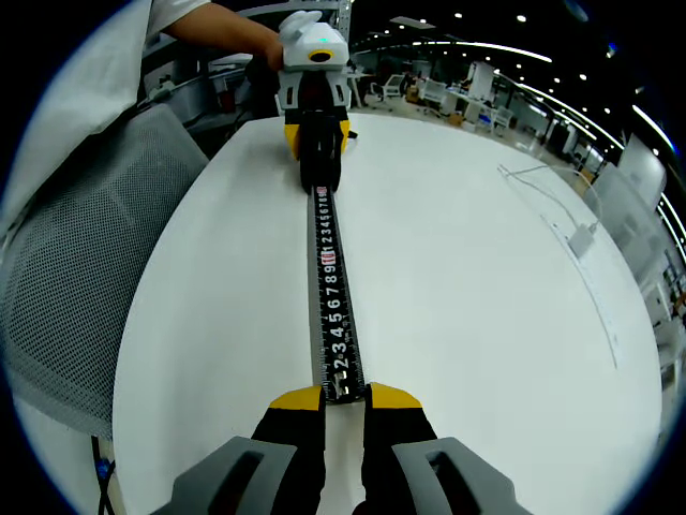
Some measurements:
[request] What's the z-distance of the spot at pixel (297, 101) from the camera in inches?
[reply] approx. 8.6 in
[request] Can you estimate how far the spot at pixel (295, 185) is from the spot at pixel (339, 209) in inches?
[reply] approx. 2.7 in
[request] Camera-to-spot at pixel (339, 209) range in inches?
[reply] approx. 8.9 in
